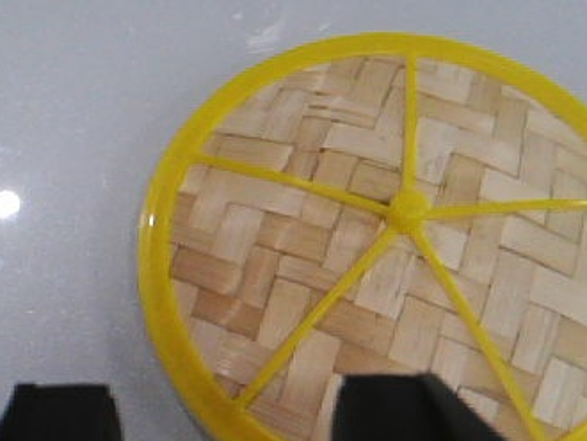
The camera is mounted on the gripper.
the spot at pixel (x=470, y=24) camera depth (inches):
18
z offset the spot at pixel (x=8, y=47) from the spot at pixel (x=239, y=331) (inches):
4
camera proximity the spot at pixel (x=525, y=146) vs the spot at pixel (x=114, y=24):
spot at pixel (x=525, y=146)
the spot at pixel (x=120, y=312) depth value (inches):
15
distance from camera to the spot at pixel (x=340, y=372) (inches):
13
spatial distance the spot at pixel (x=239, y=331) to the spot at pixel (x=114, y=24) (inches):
8
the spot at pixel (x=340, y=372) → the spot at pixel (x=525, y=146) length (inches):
5
